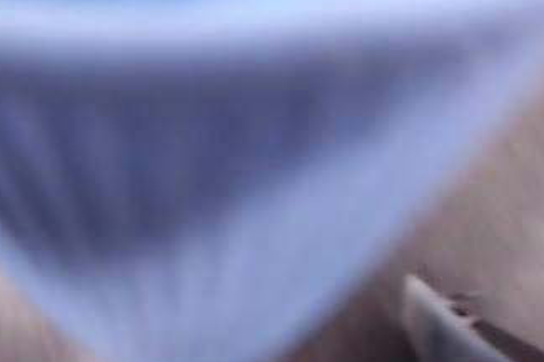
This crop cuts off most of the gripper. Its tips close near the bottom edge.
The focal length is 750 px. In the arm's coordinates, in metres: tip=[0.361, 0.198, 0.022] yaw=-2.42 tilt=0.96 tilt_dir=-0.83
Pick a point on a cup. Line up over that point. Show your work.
Cup: pixel (149, 139)
Where the gripper would land: (167, 348)
Gap right in the picture ≈ -0.001 m
Gap up in the picture ≈ -0.007 m, ignoring height (the point only appears above the landing spot because of the viewpoint)
Picture right, in the arm's axes = (cos(yaw), sin(yaw)) = (cos(-2.42), sin(-2.42)) = (-0.751, -0.661)
Picture up, in the arm's axes = (-sin(yaw), cos(yaw)) = (0.661, -0.751)
Move = gap right · picture right + gap up · picture up = -0.001 · (-0.751, -0.661) + (-0.007) · (0.661, -0.751) = (-0.004, 0.006) m
Goal = tip + move = (0.361, 0.198) + (-0.004, 0.006) = (0.357, 0.204) m
Distance to move = √((-0.004)² + 0.006²) = 0.007 m
Lined up already (within 0.02 m)? 0.007 < 0.02, so yes
